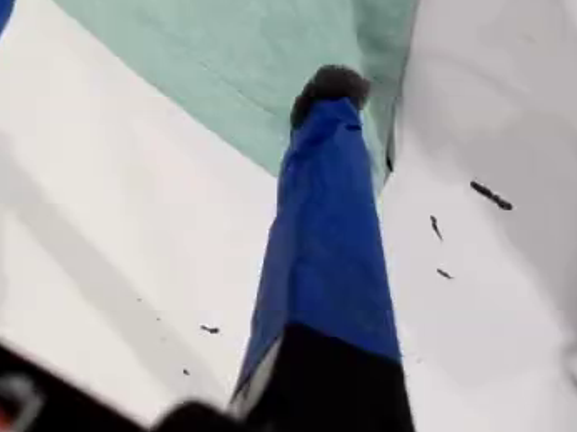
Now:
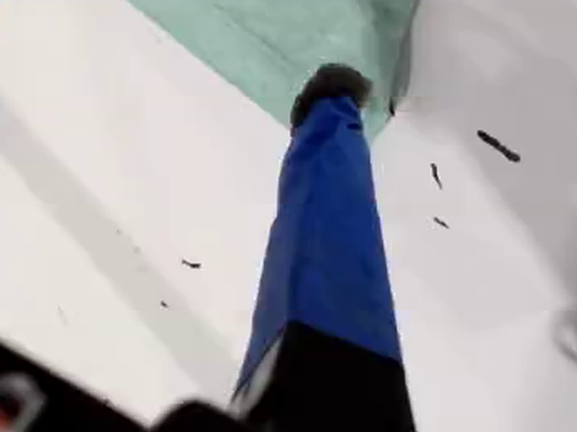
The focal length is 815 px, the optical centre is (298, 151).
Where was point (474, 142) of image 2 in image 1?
[469, 193]
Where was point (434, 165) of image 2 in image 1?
[433, 218]
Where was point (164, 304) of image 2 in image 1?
[185, 371]
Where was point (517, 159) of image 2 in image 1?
[510, 207]
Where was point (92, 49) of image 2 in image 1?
[112, 124]
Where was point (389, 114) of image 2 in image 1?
[387, 170]
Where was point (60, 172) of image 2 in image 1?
[83, 245]
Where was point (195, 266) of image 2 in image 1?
[214, 330]
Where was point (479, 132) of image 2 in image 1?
[472, 184]
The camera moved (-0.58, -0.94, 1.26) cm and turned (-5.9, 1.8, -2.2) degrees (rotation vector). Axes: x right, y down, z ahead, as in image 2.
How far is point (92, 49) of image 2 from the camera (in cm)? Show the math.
In image 1: (112, 124)
Lens distortion: small
Corrected for the turn = (112, 124) rotated by (5.9, -1.8, 2.2) degrees = (86, 31)
Disparity in y = 31 - 49 = -18 px
Pixels from centre = 31 - 151 = -120 px
Depth = (focal length × move down - pixels from centre × move ahead) / disparity = (815 × (-0.94) - (-120) × 1.26) / (-18) = (-766.1 - (-151.2)) / (-18) = -614.9 / (-18) = 34.2 cm
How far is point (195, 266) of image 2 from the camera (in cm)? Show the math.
In image 1: (214, 330)
Lens distortion: small
Corrected for the turn = (214, 330) rotated by (5.9, -1.8, 2.2) degrees = (185, 240)
Disparity in y = 240 - 266 = -26 px
Pixels from centre = 240 - 151 = 89 px
Depth = (focal length × move down - pixels from centre × move ahead) / disparity = (815 × (-0.94) - 89 × 1.26) / (-26) = (-766.1 - 112.14) / (-26) = -878.24 / (-26) = 33.8 cm
